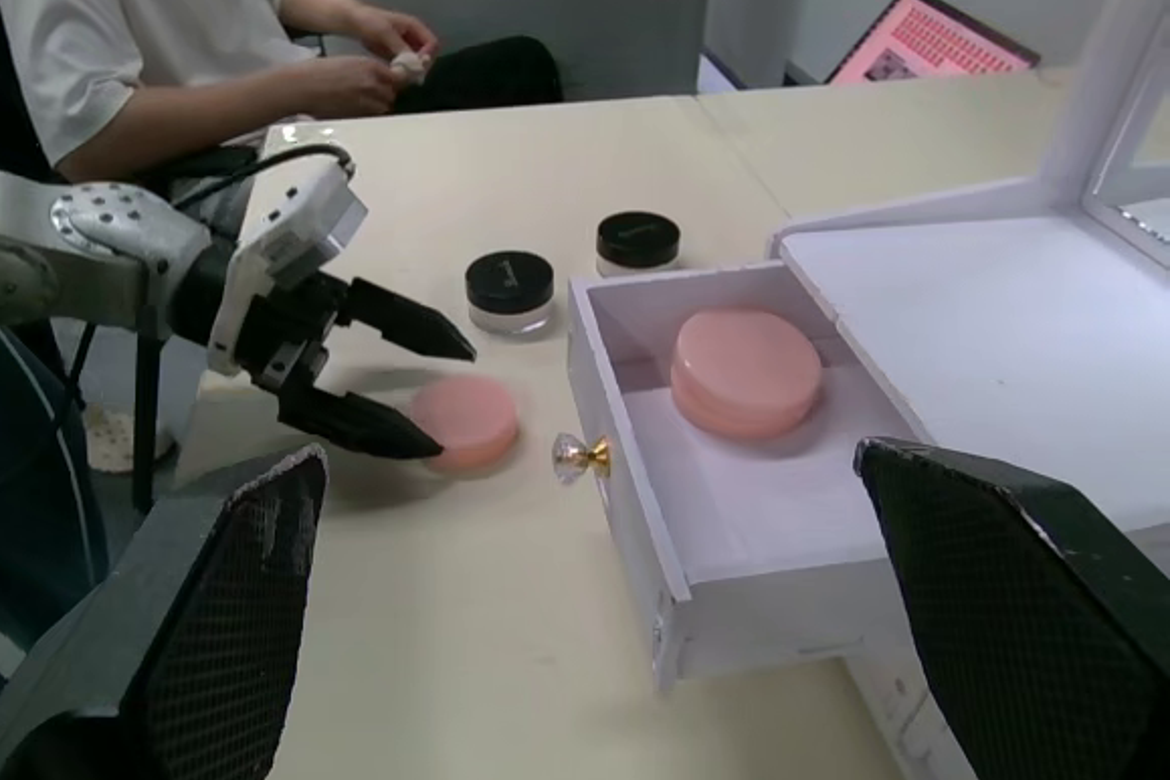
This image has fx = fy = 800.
Input: Can I get the width of the round pink makeup sponge at (467, 413)? Use a full sentence.
Output: From the image, the width of the round pink makeup sponge at (467, 413) is estimated at 4.4 centimeters.
Input: Can I get the width of the pink compact at (746, 370)? Use a full sentence.
Output: From the image, the width of the pink compact at (746, 370) is estimated at 5.3 centimeters.
Input: How far back from the lens is the round pink makeup sponge at (467, 413)? Use a full sentence.
Output: From the viewpoint of this photo, the round pink makeup sponge at (467, 413) is 39.0 centimeters away.
Input: Report the depth value at the pink compact at (746, 370). Use a full sentence.
Output: The distance between the lens and the pink compact at (746, 370) is 28.4 centimeters.
